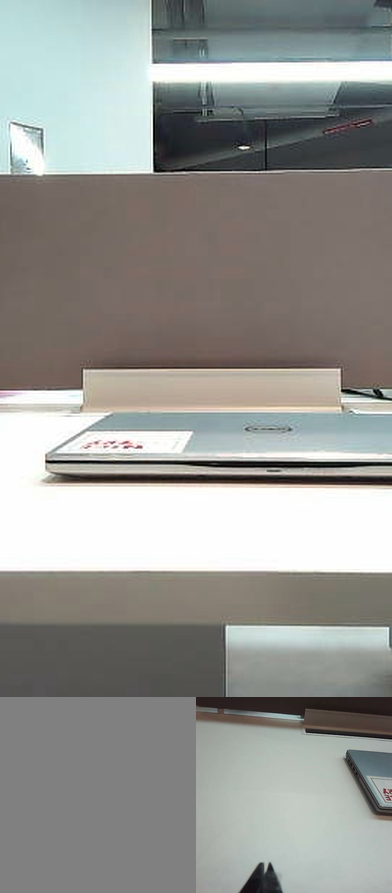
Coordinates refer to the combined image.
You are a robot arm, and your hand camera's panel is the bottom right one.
Prompt: how far forward along the approach axis is the closed silver laptop at 382,772 relative to the finger tips
In m, please. Answer in JSON.
Response: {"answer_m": 0.311}

Prompt: To get my fingers lined up with the closed silver laptop at 382,772, which way and how far do I move sideways in m? Answer in JSON. Positive means right.
Response: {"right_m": 0.218}

